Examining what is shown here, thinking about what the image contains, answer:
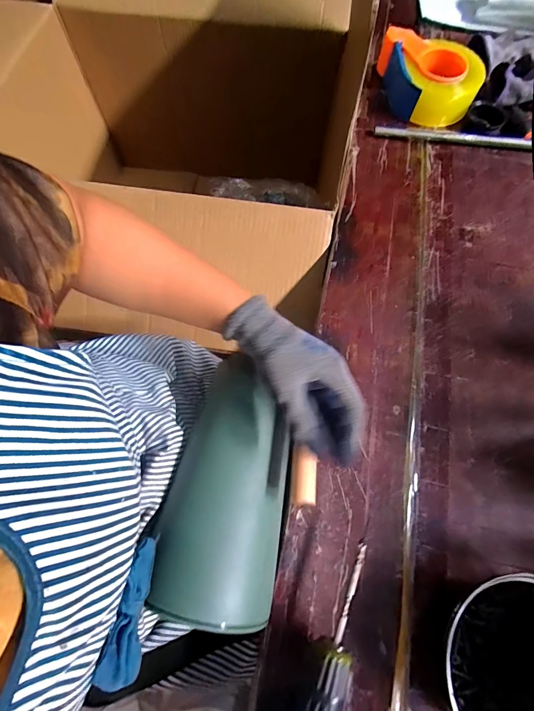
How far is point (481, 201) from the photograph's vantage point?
0.542 metres

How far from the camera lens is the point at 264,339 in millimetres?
313

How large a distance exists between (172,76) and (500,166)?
2.657 ft

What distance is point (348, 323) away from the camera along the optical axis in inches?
18.13

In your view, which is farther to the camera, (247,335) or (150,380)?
(150,380)

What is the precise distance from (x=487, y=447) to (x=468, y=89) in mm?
562

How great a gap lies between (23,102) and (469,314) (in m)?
1.243

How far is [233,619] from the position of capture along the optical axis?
29.8 cm

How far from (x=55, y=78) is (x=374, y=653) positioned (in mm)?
1252

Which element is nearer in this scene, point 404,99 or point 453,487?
point 453,487

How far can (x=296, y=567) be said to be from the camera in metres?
0.358

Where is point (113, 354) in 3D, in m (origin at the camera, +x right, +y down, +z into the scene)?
(-0.186, -0.001, 0.431)

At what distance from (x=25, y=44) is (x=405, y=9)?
32.55 inches

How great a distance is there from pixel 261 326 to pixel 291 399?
7.0 centimetres

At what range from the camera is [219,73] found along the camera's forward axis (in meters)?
0.872

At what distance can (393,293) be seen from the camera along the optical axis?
1.576 ft

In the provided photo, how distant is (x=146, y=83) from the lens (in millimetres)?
928

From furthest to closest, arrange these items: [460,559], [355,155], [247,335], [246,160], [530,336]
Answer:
[246,160] > [355,155] > [530,336] > [460,559] > [247,335]

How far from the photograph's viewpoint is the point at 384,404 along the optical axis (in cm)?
42.1

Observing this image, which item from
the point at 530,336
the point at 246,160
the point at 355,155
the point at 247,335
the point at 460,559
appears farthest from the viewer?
the point at 246,160

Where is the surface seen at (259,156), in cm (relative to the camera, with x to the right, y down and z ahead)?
(-2.6, -67.8, 120.7)

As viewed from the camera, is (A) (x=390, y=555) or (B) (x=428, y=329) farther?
(B) (x=428, y=329)

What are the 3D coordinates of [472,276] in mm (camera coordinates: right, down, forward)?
(285, -110, 491)
